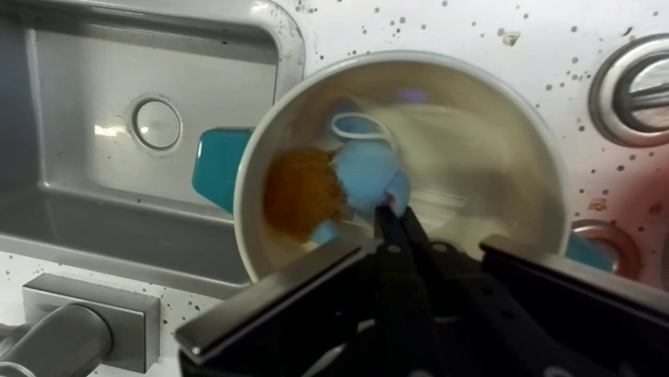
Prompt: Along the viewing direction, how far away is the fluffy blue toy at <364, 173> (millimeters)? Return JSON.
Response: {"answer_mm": 168}

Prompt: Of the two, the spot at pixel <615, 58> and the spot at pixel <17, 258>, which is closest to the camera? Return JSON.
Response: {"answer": "spot at pixel <615, 58>"}

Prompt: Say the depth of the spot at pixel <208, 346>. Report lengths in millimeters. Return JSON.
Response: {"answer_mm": 80}

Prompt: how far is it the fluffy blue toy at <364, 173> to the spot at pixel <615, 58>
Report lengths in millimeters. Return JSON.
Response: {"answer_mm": 134}

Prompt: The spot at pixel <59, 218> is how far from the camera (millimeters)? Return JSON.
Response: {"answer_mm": 296}

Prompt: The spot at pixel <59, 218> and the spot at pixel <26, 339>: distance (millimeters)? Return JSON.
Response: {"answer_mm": 100}

